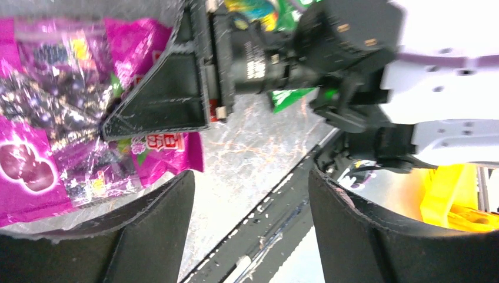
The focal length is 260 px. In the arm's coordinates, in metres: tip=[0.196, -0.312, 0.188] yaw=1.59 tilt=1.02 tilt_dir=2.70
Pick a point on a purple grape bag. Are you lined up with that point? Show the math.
Purple grape bag: pixel (66, 170)
Going straight down, the gripper lands at: (195, 163)
Error right in the picture ≈ -0.089 m
Error up in the picture ≈ 0.000 m
Picture right, in the arm's axes = (cos(yaw), sin(yaw)) = (cos(1.59), sin(1.59)) = (-0.019, 1.000)
Picture up, in the arm's axes = (-sin(yaw), cos(yaw)) = (-1.000, -0.019)
Move = error right · picture right + error up · picture up = -0.089 · (-0.019, 1.000) + 0.000 · (-1.000, -0.019) = (0.002, -0.089) m
Target = tip + move = (0.196, -0.312) + (0.002, -0.089) = (0.198, -0.401) m
Length of the move = √(0.002² + (-0.089)²) = 0.089 m
Lined up (within 0.02 m)? 0.089 ≥ 0.02, so no
